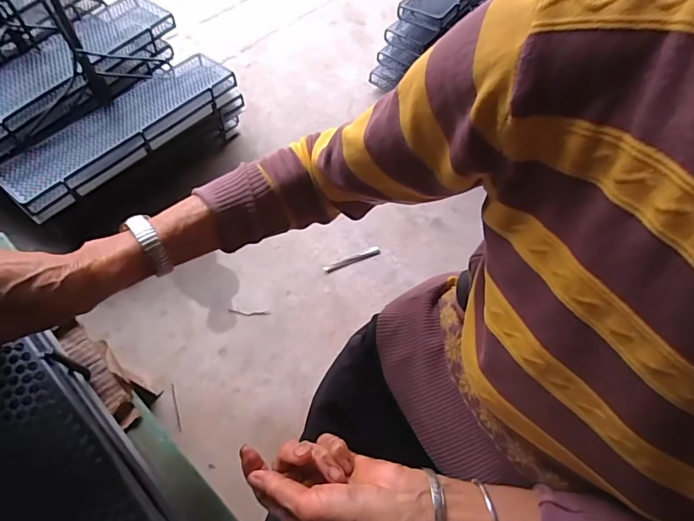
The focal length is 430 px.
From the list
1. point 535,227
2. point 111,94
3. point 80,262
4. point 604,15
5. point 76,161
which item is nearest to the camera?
point 604,15

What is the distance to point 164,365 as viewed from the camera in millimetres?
1034

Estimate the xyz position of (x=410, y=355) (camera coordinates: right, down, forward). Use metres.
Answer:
(0.065, 0.096, 0.434)

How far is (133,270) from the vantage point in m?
0.346

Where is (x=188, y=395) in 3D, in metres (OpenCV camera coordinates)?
(-0.372, 0.319, 1.013)

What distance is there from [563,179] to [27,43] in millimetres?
1358

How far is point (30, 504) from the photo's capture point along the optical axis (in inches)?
13.53

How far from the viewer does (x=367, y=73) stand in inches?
66.15

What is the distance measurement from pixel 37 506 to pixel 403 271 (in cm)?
98.6

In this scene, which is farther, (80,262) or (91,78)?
(91,78)

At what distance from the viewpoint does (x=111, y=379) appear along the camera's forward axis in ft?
1.475

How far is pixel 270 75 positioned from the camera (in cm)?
164.7

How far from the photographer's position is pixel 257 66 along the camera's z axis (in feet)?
5.422

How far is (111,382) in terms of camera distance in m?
0.448

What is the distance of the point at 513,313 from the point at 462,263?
3.149 feet

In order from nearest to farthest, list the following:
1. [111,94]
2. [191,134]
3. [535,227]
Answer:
[535,227], [111,94], [191,134]

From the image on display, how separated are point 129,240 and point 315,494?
24.6cm

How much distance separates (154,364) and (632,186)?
106.3cm

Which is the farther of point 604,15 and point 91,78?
point 91,78

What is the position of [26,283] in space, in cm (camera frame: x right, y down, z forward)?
(-22.1, 1.6, 29.7)

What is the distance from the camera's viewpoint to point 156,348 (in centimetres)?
104.8

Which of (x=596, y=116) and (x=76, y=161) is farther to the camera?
(x=76, y=161)

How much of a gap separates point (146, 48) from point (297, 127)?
509 millimetres
